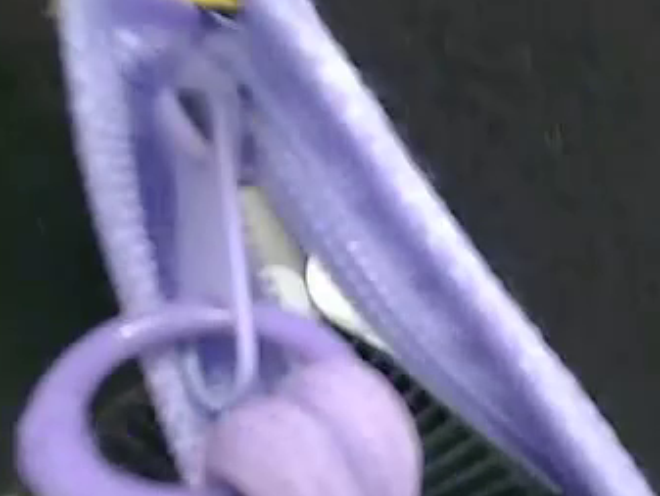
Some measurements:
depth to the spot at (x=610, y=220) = 32 centimeters
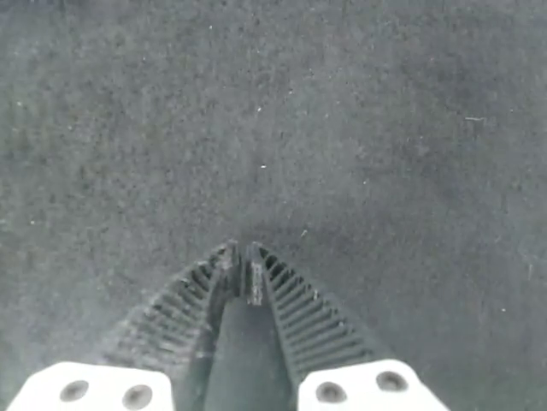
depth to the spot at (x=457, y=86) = 15 centimeters
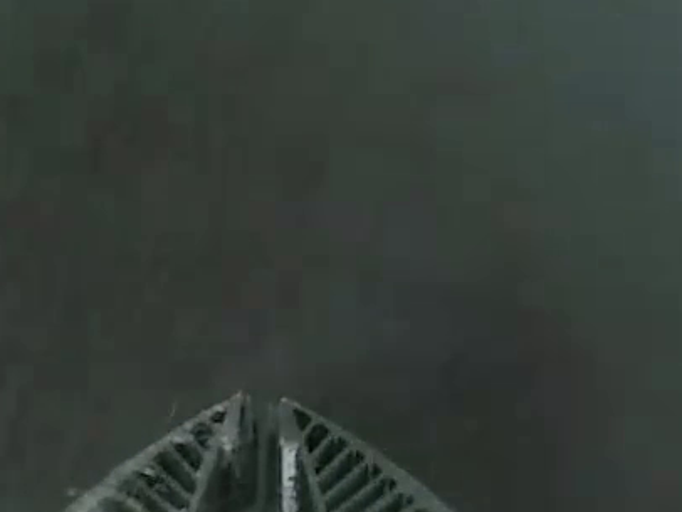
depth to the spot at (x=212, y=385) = 20 centimeters
